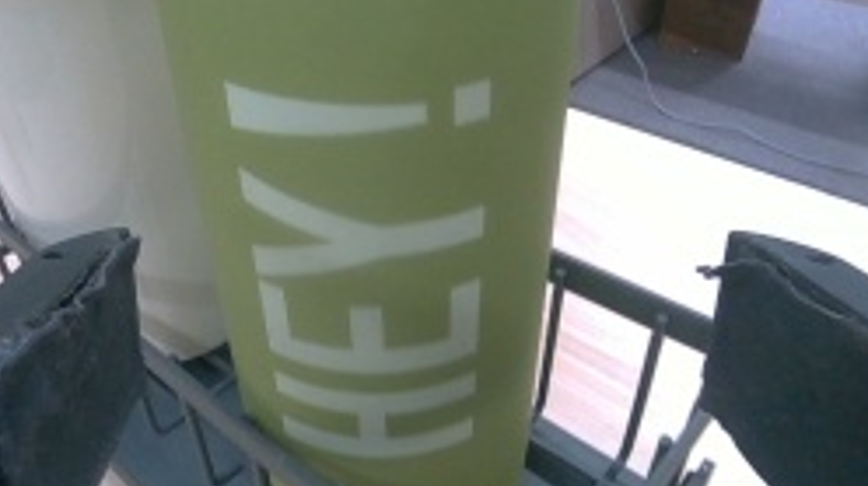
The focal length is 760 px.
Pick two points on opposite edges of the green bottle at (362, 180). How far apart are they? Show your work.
Physical size ≈ 6.0 cm
Opposite edges: (197, 180), (554, 180)
Apparent size = 554 - 197 = 357 px
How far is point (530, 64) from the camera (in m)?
0.111
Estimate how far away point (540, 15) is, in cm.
10.8
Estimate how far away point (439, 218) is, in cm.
11.7
